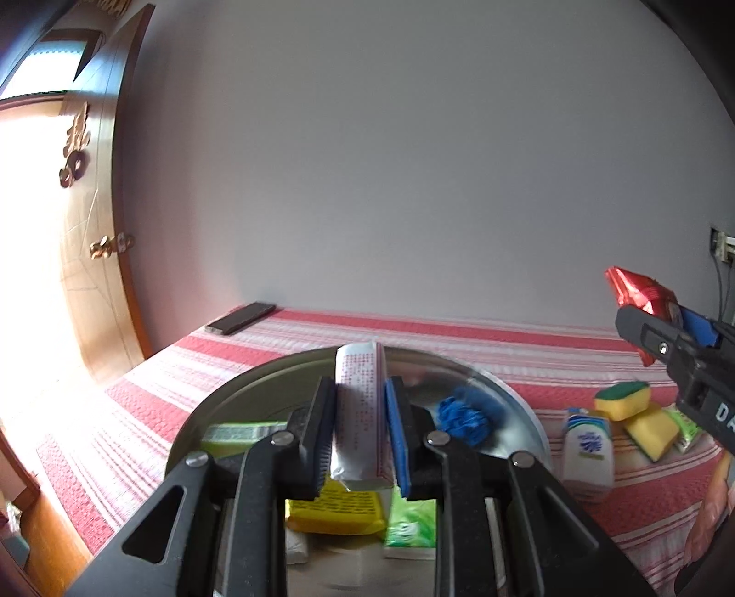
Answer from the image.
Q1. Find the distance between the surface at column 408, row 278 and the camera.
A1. roughly 51.8 cm

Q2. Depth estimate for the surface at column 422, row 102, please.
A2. roughly 38.7 cm

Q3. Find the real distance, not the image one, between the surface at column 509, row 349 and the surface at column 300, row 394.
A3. roughly 31.5 cm

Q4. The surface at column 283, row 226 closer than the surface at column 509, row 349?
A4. no

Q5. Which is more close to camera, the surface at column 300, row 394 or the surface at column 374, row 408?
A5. the surface at column 374, row 408

